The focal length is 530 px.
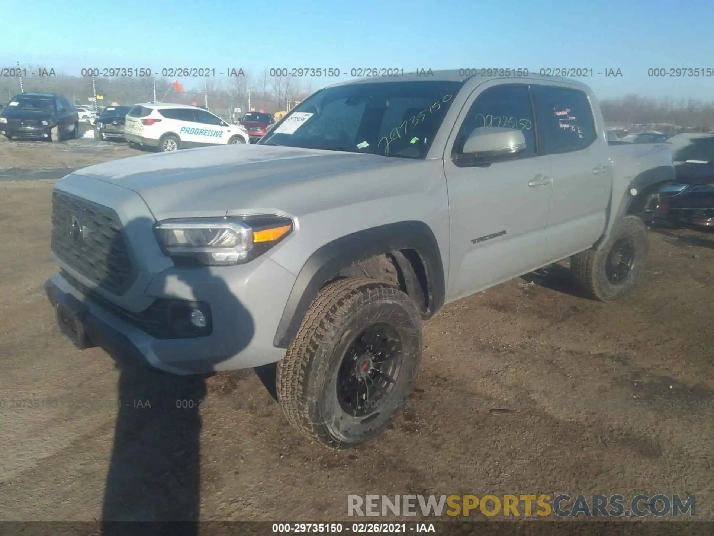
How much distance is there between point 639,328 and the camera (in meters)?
4.54

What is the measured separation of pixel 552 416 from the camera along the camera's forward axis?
320 cm

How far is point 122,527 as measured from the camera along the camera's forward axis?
2316 millimetres

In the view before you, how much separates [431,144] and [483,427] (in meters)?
1.70

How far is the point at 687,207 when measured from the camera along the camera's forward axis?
7.92 m

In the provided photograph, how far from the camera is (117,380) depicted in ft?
11.5

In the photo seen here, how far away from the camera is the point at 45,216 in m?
7.86

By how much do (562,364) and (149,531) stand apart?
2.89 metres

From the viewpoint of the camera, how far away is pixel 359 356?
2.86m

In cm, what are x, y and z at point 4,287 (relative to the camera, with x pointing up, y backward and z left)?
(-18, -494, 327)

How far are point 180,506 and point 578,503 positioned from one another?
1857 mm

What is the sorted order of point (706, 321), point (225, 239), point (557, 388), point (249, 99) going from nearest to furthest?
point (225, 239), point (557, 388), point (706, 321), point (249, 99)

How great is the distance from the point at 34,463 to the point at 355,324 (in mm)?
1779

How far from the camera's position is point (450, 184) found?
3150 millimetres

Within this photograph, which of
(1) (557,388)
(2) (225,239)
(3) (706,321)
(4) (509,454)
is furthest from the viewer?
(3) (706,321)

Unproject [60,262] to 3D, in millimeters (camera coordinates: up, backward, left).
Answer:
(31, -3020, 1681)

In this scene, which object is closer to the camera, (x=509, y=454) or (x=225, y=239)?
(x=225, y=239)

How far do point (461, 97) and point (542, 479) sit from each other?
7.50 feet

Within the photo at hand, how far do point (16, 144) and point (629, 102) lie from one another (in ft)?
64.0

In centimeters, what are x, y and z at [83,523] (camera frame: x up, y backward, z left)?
(-112, -233, 120)

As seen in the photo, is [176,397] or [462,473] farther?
[176,397]

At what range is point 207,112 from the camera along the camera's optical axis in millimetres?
18609

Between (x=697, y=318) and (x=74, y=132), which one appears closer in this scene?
(x=697, y=318)
